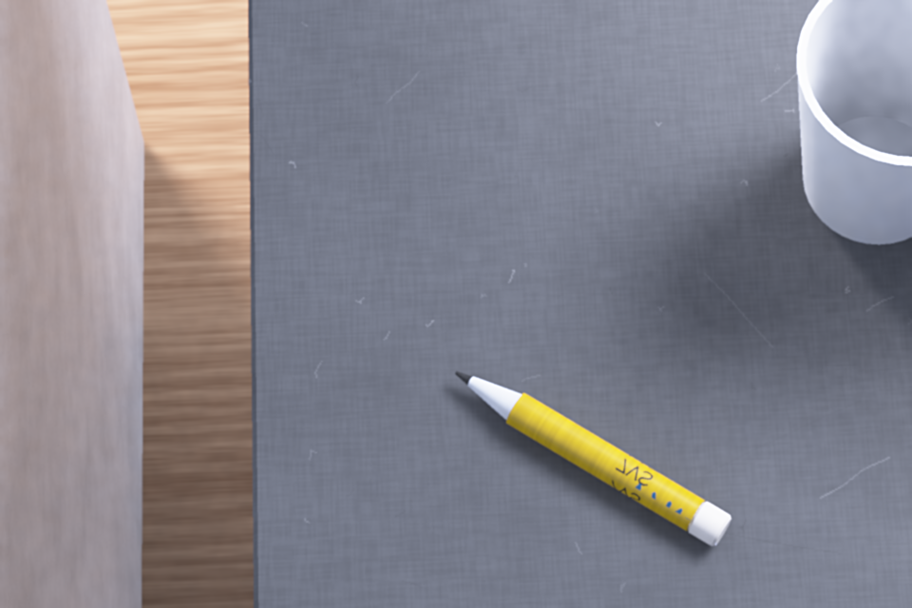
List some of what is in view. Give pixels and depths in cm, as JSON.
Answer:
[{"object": "marker", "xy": [604, 461], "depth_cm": 109.0}]

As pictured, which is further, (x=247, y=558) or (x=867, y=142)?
(x=247, y=558)

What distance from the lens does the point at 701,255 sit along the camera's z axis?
113.6cm

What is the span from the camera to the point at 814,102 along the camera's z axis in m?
1.048

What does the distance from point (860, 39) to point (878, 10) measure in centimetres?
1.8

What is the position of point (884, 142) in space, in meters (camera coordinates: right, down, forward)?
(0.171, -0.064, 1.148)

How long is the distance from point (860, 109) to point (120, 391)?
84.8 centimetres

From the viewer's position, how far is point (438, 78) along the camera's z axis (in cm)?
116.6

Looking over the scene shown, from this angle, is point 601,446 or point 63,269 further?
point 63,269

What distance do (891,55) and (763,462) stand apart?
16.6 cm

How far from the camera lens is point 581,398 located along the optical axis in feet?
3.654

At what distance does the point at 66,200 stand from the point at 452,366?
0.594m

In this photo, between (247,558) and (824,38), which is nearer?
(824,38)

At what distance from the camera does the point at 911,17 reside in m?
1.091

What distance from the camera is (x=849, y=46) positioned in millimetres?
1102

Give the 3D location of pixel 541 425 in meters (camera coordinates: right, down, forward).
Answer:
(0.032, 0.046, 1.096)

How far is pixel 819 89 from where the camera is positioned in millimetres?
1110

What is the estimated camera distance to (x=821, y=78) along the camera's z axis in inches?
43.47
